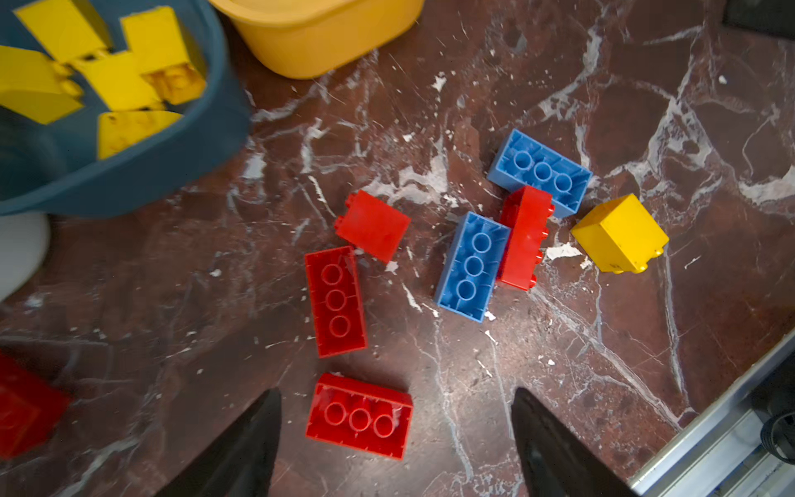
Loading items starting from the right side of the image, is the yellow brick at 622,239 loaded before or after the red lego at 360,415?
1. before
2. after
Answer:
1
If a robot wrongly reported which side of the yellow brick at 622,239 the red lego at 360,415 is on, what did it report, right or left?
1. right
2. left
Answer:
1
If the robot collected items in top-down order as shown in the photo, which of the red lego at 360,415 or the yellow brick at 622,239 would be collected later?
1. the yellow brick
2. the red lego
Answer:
2
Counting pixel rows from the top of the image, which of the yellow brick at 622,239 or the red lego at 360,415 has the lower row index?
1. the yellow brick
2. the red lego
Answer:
1
